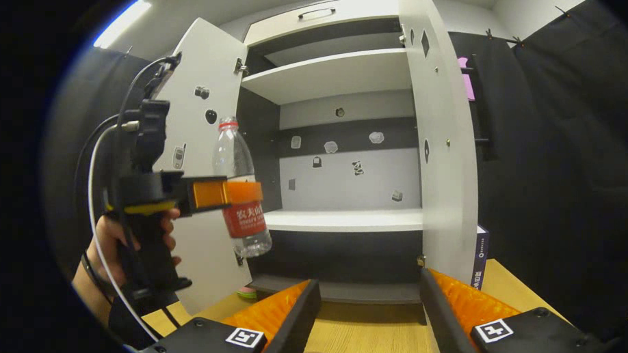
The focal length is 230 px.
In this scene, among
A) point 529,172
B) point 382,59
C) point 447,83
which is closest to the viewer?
point 447,83

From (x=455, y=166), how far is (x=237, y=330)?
8.96 inches

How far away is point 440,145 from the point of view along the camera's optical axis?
23.9 centimetres

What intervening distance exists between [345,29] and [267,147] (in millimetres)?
521

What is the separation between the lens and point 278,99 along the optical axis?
2.544ft

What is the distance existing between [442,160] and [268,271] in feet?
2.28

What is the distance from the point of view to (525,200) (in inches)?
25.15

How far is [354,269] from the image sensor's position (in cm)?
66.5

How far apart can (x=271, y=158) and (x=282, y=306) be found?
0.73 m

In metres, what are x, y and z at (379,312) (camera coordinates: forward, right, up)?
(0.561, 0.185, -0.505)

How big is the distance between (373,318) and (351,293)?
16.3 cm

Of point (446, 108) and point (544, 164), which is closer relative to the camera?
point (446, 108)

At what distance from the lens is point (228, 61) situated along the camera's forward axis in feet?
1.70

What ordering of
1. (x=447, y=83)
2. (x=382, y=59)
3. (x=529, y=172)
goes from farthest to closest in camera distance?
(x=529, y=172)
(x=382, y=59)
(x=447, y=83)

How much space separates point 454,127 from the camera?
0.575ft

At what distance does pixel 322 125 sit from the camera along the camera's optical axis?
32.10 inches

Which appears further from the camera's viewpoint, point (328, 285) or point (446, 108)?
point (328, 285)

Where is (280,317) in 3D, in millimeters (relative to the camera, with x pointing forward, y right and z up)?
(93, -23, -83)

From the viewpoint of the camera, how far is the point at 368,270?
641 mm

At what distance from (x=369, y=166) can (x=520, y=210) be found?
766mm

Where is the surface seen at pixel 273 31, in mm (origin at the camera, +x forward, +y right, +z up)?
(545, -163, 520)

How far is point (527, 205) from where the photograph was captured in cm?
63.1
